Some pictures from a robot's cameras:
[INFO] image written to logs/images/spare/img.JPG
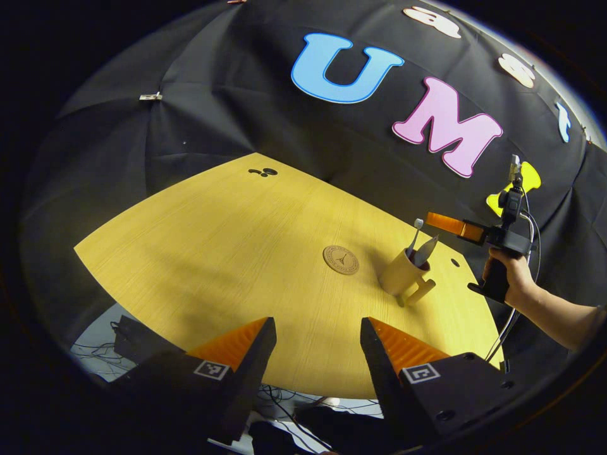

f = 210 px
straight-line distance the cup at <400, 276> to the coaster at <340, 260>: 14 cm.
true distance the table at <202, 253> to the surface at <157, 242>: 9 cm.
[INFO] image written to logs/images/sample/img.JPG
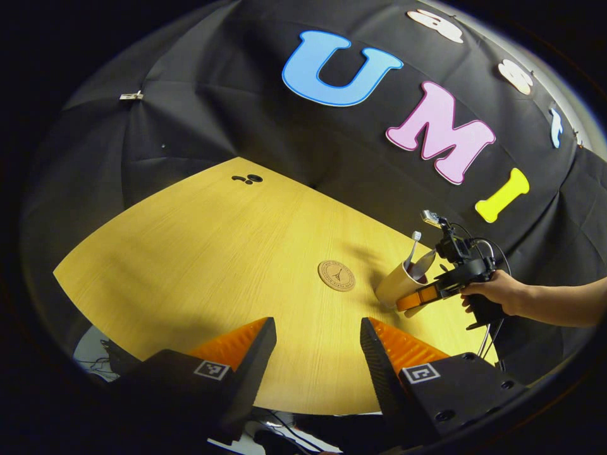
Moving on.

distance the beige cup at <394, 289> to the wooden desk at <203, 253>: 38 cm.
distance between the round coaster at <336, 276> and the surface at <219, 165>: 53 cm.
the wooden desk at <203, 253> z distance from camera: 31 cm.
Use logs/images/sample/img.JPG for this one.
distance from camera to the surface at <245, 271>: 32 cm.
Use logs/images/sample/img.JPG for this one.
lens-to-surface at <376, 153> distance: 60 cm.
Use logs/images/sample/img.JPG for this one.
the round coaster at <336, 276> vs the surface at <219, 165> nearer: The round coaster at <336, 276>.
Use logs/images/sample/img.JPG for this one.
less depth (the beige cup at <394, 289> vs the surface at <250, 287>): The surface at <250, 287>.
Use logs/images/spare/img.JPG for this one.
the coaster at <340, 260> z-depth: 44 cm.
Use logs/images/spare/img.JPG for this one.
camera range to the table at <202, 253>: 31 cm.
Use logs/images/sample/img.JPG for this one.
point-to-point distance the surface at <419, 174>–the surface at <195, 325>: 76 cm.
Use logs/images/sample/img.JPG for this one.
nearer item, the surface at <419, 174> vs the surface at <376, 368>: The surface at <376, 368>.
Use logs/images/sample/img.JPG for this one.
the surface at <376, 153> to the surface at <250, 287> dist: 59 cm.
